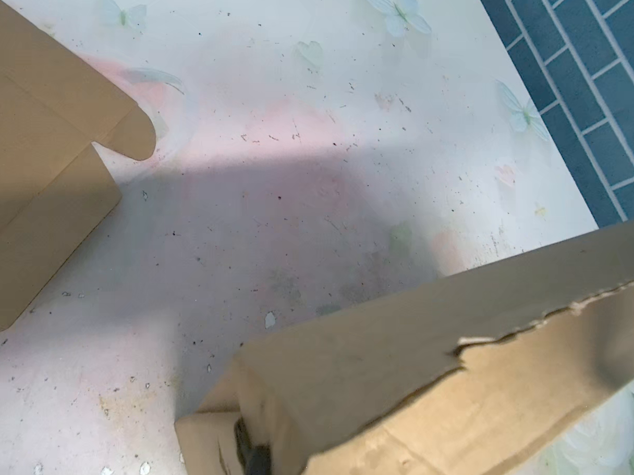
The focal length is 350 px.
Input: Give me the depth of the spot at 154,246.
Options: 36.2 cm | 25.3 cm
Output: 25.3 cm
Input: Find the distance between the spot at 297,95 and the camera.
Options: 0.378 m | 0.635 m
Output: 0.378 m
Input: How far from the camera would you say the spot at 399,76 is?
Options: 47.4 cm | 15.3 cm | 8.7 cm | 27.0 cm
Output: 47.4 cm
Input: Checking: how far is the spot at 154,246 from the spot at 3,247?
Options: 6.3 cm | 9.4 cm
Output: 9.4 cm
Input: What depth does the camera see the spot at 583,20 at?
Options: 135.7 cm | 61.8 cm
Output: 61.8 cm
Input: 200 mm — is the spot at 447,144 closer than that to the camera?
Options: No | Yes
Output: No
